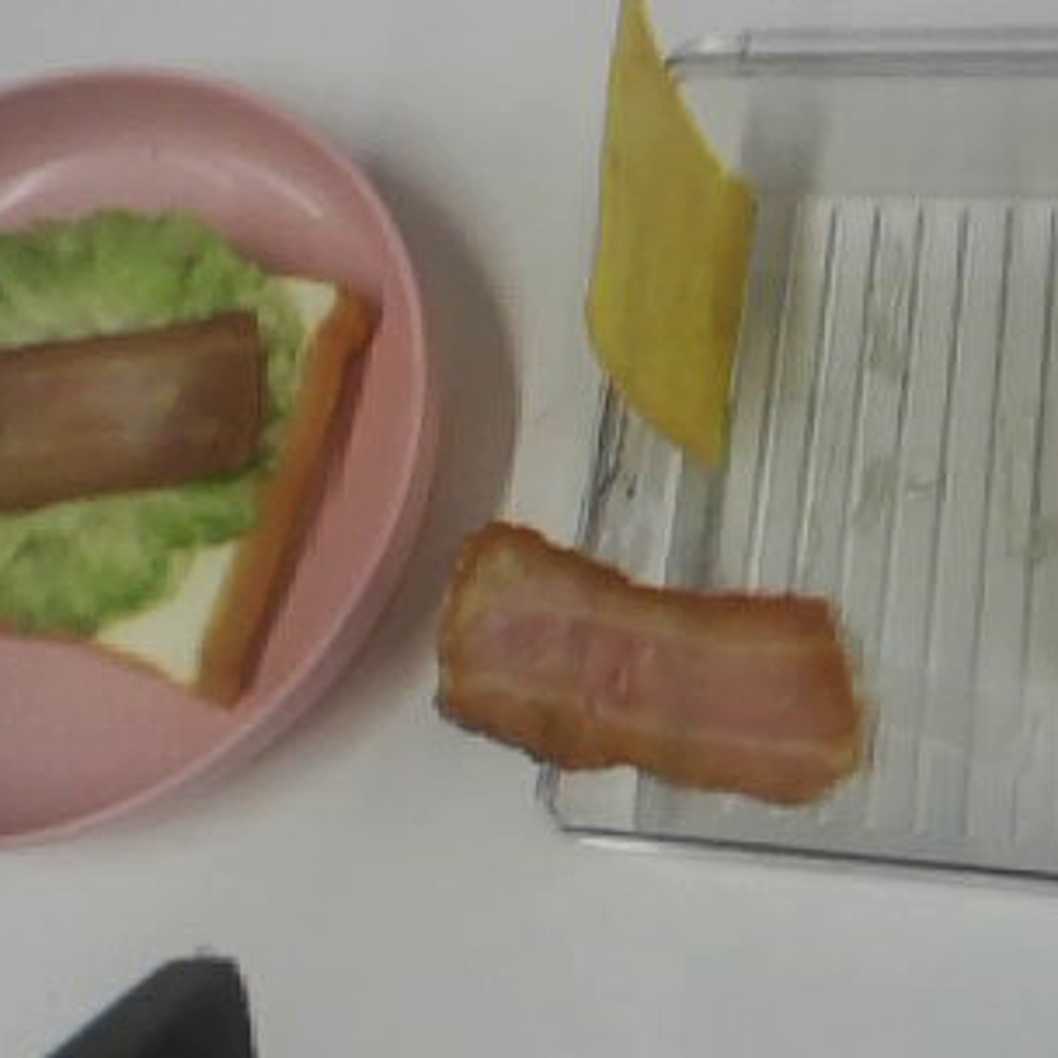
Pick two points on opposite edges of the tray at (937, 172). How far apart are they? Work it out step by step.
Physical size ≈ 18.9 cm
Opposite edges: (873, 861), (895, 33)
Size in the image = √((895 - 873)² + (861 - 33)²) = 828 px
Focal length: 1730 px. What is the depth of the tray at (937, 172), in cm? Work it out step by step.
Depth = focal length · physical size / size in the image = 1730 · 18.9 / 828 = 39.5 cm
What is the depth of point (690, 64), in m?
0.409
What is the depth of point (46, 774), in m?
0.417
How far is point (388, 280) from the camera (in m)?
0.438
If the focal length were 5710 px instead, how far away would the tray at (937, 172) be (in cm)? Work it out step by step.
Depth = focal length · physical size / size in the image = 5710 · 18.9 / 828 = 130.3 cm
